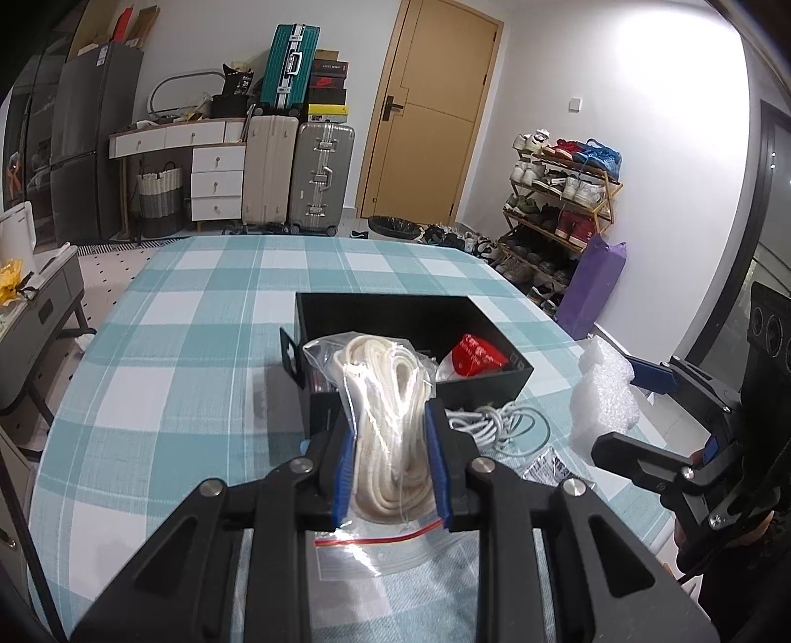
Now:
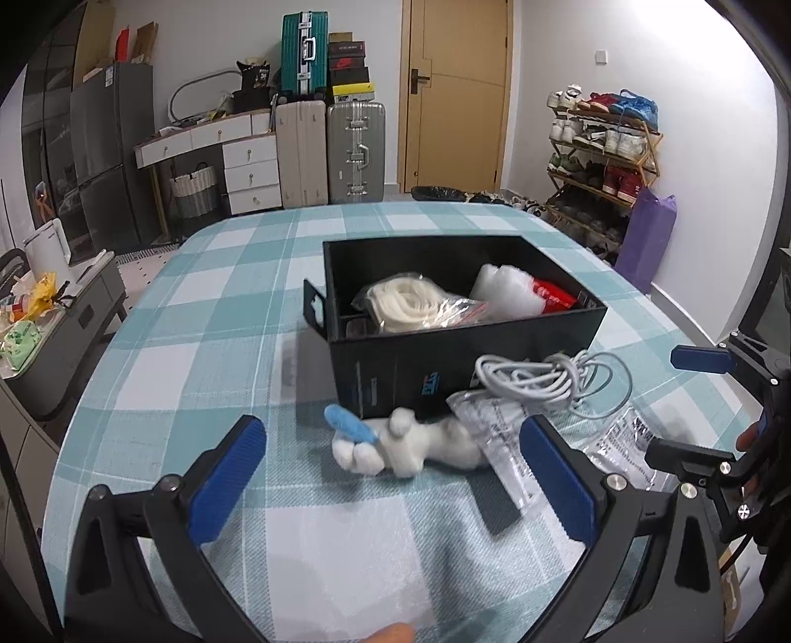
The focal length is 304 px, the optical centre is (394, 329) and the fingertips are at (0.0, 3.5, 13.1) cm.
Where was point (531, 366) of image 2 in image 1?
[464, 415]
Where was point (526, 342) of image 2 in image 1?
[461, 394]
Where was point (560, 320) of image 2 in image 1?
[491, 379]
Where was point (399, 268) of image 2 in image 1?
[362, 321]
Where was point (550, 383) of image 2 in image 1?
[480, 429]
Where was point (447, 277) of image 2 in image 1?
[401, 330]
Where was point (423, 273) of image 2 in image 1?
[382, 328]
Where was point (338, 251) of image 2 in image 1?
[310, 303]
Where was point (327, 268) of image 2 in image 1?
[300, 320]
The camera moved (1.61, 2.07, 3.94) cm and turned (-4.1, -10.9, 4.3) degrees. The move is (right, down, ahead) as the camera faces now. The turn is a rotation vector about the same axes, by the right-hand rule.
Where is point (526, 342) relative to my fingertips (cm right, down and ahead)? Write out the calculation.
In image 1: (461, 394)
Lens distortion: too large to triangulate
Estimated depth ≈ 16.3 cm
Right of the camera ≈ 7.6 cm
Down from the camera ≈ 0.7 cm
From the fingertips = (right, down, depth) − fingertips = (7.6, 0.7, 16.3) − (0.0, 3.5, 13.1) = (7.6, -2.8, 3.2) cm
If I closed now, would that point be between the fingertips? no
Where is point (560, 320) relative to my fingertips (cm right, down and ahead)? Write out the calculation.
In image 1: (491, 379)
Lens distortion: too large to triangulate
Estimated depth ≈ 16.0 cm
Right of the camera ≈ 9.8 cm
Down from the camera ≈ -0.5 cm
From the fingertips = (right, down, depth) − fingertips = (9.8, -0.5, 16.0) − (0.0, 3.5, 13.1) = (9.8, -4.0, 2.9) cm
If I closed now, would that point be between the fingertips? no
